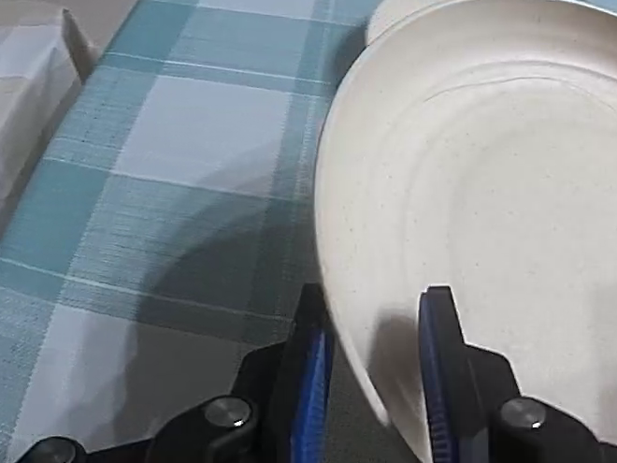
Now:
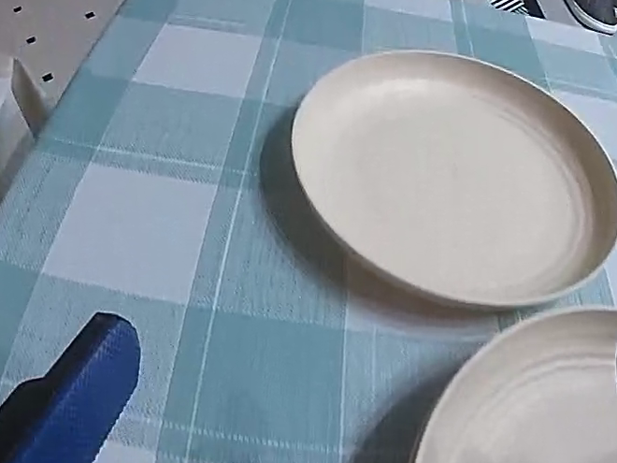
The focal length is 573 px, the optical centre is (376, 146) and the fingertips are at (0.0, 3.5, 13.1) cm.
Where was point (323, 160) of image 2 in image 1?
[396, 66]
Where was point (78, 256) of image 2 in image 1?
[151, 157]
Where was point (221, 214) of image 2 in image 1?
[296, 117]
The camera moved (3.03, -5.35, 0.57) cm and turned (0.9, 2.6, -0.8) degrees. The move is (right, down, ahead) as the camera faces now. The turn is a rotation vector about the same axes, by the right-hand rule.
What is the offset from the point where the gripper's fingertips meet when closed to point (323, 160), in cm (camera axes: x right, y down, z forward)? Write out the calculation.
Match in image 1: (396, 66)
Lens distortion: small
With the camera's turn undone = (396, 66) rotated by (-0.9, -2.6, 0.8) degrees = (371, 75)
Parallax in y = 75 - 160 = -85 px
Pixels from centre = 75 - 146 = -71 px
Depth = (focal length * move down - pixels from centre * move ahead) / parallax = (573 * (-5.35) - (-71) * 0.57) / (-85) = (-3065.55 - (-40.47)) / (-85) = -3025.08 / (-85) = 35.6 cm
Right of the camera = (x - centre x) * depth / focal length = (323 - 376) * 35.6 / 573 = -3.3 cm
Down from the camera = (y - centre y) * depth / focal length = (160 - 146) * 35.6 / 573 = 0.9 cm
From the fingertips = (right, down, depth) - fingertips = (-3.3, 0.9, 35.6) - (0.0, 3.5, 13.1) = (-3.3, -2.6, 22.5) cm
Would closing now pinch that exact spot? no
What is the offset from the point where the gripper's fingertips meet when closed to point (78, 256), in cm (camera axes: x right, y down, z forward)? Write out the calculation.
Match in image 1: (151, 157)
Lens distortion: too large to triangulate
Estimated depth ≈ 28.6 cm
Right of the camera ≈ -16.7 cm
Down from the camera ≈ 6.2 cm
From the fingertips = (right, down, depth) - fingertips = (-16.7, 6.2, 28.6) - (0.0, 3.5, 13.1) = (-16.7, 2.7, 15.5) cm
Would closing now pinch that exact spot? no
